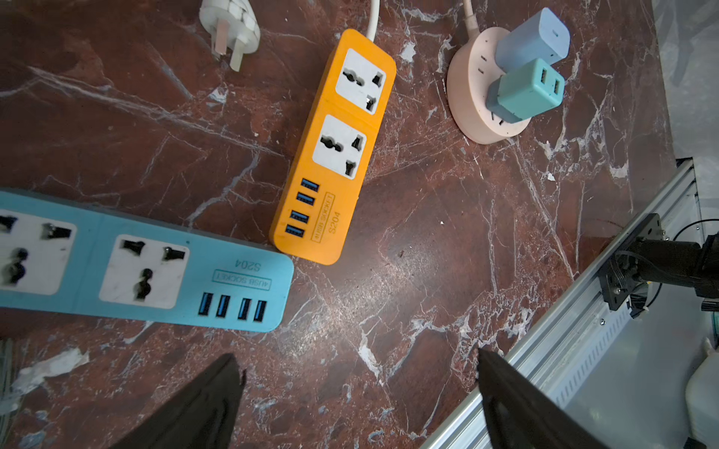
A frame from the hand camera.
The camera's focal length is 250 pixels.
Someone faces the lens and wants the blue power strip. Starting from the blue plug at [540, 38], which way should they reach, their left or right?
right
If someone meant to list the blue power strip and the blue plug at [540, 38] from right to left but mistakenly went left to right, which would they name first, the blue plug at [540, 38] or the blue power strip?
the blue power strip
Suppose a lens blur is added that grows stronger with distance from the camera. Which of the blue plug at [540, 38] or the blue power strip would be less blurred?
the blue power strip
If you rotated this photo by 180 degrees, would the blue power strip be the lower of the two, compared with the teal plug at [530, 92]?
no
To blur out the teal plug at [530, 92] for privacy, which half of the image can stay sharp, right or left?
left
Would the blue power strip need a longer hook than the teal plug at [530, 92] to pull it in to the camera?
no
